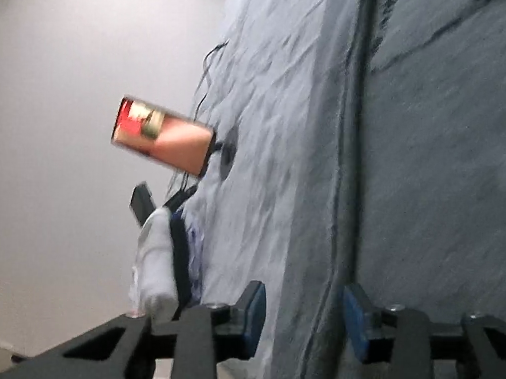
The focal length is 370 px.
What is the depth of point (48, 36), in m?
1.313
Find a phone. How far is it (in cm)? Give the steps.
Position in the image: (160, 135)
Opposite edges: (153, 160), (172, 113)
Span in the image = √((172 − 153)² + (160 − 113)²) = 51 px
Actual span ≈ 6.7 cm
Distance from the camera = focal length × actual span / span in the image = 370 × 6.7 / 51 = 48.6 cm
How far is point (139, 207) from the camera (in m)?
0.696
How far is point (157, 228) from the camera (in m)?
0.495
